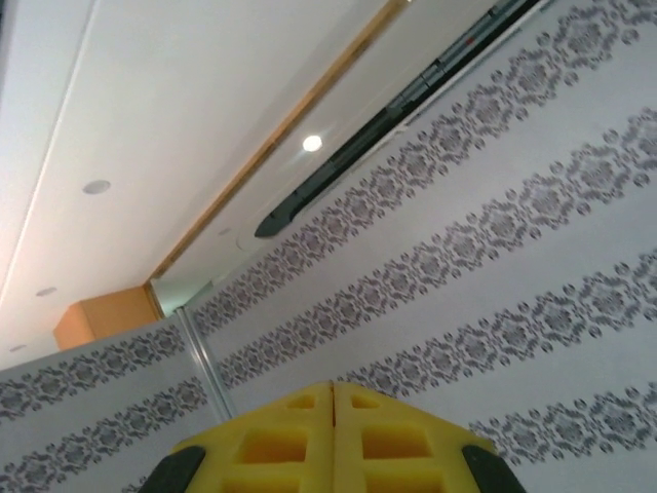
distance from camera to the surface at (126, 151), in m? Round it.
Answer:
2.0 m
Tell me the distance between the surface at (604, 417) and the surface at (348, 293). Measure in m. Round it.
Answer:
0.4 m
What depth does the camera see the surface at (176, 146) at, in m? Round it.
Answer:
2.2 m
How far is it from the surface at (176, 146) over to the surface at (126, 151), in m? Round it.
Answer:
0.3 m
